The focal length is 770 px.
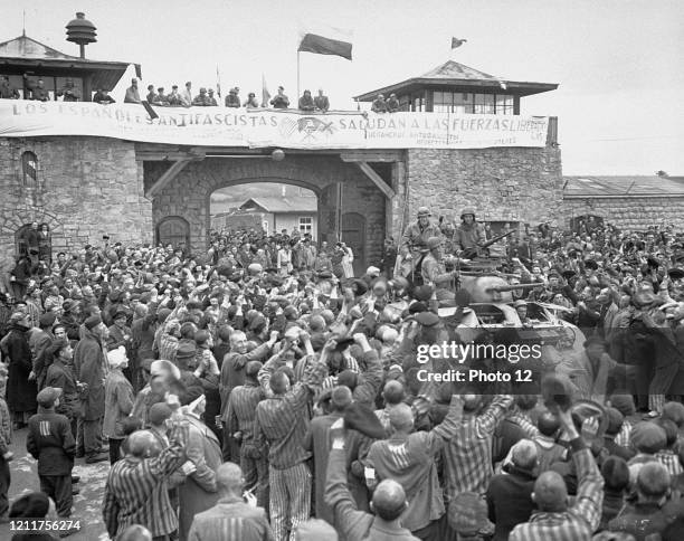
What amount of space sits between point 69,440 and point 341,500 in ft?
13.1

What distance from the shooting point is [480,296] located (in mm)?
11211

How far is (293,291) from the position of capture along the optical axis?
13367 millimetres

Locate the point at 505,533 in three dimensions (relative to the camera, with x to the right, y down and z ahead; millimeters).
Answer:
(1111, 1786, 5219)

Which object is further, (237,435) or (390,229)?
(390,229)

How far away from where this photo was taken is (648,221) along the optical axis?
100 ft

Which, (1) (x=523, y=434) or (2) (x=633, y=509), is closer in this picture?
(2) (x=633, y=509)

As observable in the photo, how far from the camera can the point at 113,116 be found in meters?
22.0

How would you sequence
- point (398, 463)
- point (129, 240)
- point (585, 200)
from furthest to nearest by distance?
point (585, 200) → point (129, 240) → point (398, 463)

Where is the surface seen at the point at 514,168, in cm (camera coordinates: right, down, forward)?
(579, -343, 2580)

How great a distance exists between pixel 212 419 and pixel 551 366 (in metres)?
4.16

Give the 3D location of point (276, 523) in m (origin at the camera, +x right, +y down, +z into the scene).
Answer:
(-0.60, 2.31, 7.00)

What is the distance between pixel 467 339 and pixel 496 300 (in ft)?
5.69

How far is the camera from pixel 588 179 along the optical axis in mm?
35531

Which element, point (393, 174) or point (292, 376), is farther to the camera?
point (393, 174)

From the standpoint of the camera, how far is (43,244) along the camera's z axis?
22.0 metres

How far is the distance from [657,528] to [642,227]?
28031mm

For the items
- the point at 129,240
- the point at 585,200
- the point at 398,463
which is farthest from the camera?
the point at 585,200

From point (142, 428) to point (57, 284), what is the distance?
9.85 meters

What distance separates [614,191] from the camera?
31.7 m

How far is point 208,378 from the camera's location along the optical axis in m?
8.88

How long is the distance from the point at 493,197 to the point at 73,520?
65.7ft

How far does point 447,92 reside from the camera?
26.9 metres
